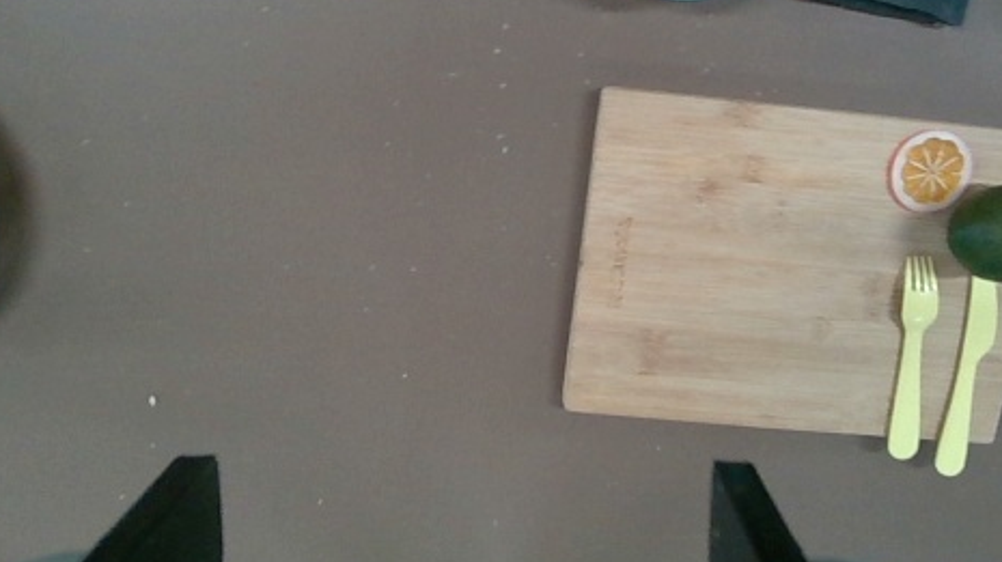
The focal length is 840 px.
What would you say the width of the orange slice at (934, 164) is? No need to be exact.
0.06 m
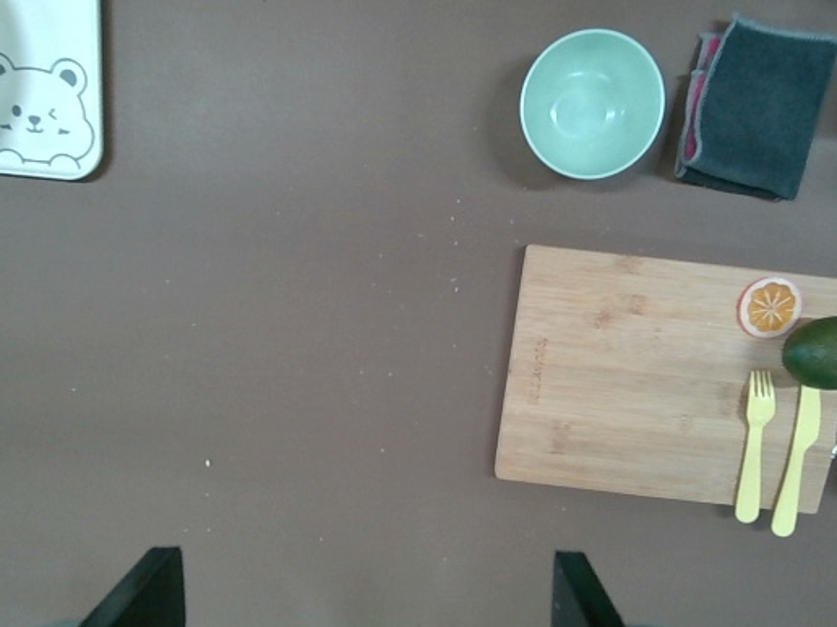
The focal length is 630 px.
What would you say the width of the green bowl at (594, 88) is? No need to be exact.
0.12 m
